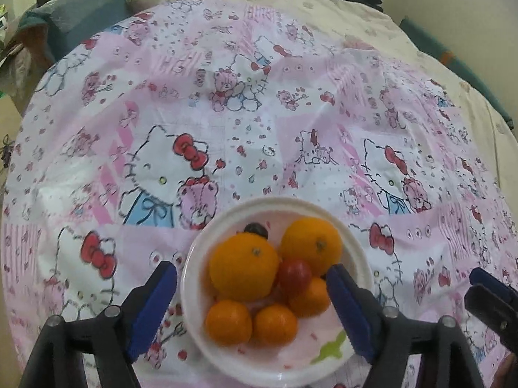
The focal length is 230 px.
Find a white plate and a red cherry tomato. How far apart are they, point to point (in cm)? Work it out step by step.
White plate: pixel (279, 378), depth ≈ 16.0 cm
Red cherry tomato: pixel (295, 273), depth ≈ 18.1 cm
Difference in the image plane ≈ 10.0 cm
Depth difference = 18.1 - 16.0 = 2.1 cm
Total distance = √(difference in the image plane² + depth difference²) = √(10.0² + 2.1²) = 10.2 cm
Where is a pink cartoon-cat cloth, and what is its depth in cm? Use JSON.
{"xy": [249, 135], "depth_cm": 28.6}
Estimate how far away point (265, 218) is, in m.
0.24
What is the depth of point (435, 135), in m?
0.39
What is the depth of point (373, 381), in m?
0.04
